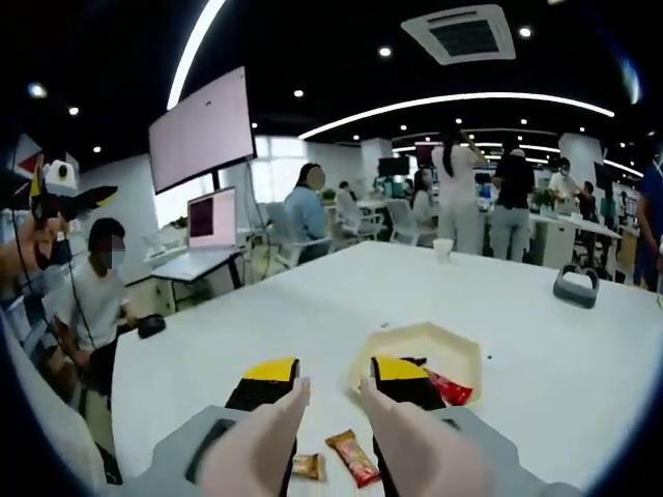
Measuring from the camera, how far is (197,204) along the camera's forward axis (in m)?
0.811

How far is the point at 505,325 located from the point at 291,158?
5769 millimetres

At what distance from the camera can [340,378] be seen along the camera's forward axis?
31.3 centimetres

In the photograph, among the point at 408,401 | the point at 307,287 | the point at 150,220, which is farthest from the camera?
the point at 150,220

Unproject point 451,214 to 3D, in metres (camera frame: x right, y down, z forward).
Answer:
(0.966, -0.347, 1.628)

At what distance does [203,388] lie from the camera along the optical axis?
10.94 inches

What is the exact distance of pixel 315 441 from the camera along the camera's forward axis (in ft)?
0.663

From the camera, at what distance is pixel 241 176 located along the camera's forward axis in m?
4.394

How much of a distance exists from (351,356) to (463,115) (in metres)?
5.675

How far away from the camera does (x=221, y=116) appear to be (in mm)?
545

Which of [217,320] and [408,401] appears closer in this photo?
[408,401]

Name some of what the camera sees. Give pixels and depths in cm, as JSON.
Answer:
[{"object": "large wall screen", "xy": [202, 129], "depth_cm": 57.4}, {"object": "side desk", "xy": [192, 267], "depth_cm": 64.0}, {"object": "white counter", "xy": [332, 300], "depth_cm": 56.9}, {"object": "laptop", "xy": [212, 221], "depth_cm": 77.6}]

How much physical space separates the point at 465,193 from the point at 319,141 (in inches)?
209.46

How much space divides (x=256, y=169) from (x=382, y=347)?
5.179 m

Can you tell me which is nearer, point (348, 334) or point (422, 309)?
point (348, 334)

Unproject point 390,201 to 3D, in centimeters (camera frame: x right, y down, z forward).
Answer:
(56.1, -56.4, 215.3)

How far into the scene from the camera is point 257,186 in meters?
4.714

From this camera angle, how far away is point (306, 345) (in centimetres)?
40.3
